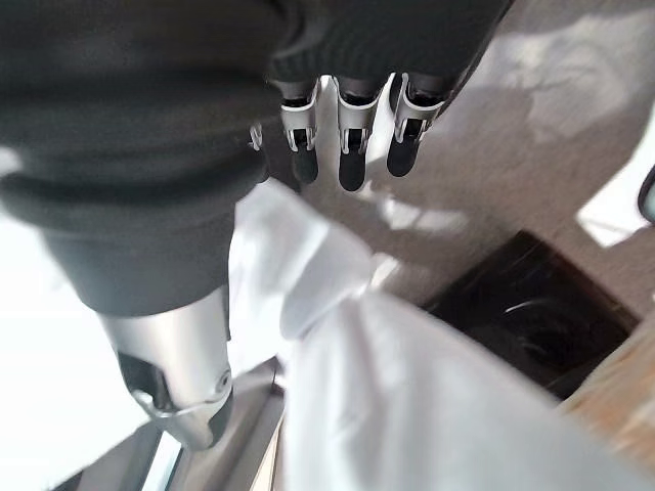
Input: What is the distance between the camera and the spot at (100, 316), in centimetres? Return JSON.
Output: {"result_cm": 6.7}
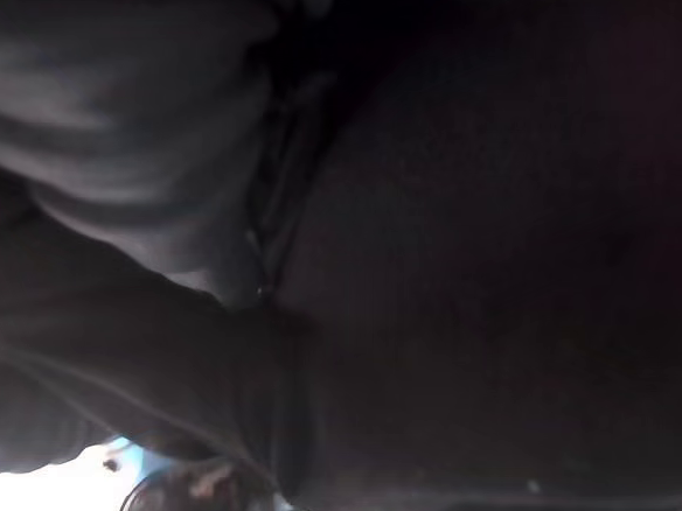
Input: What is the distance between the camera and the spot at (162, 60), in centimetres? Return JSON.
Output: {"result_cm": 6.3}
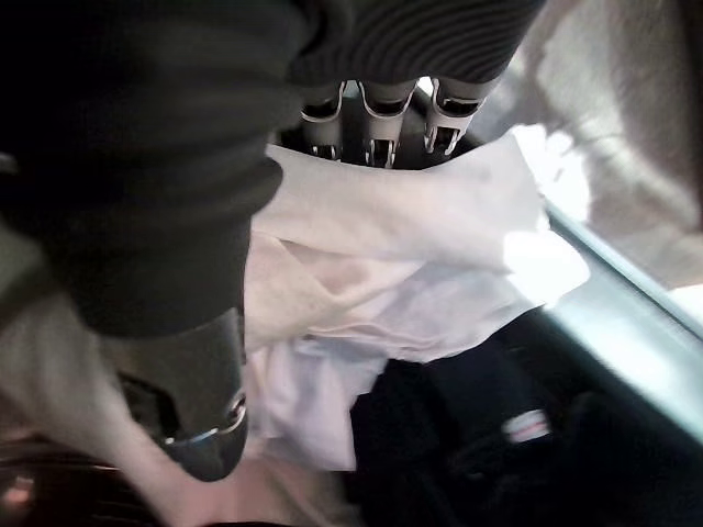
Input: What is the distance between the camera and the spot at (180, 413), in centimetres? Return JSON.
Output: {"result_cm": 7.9}
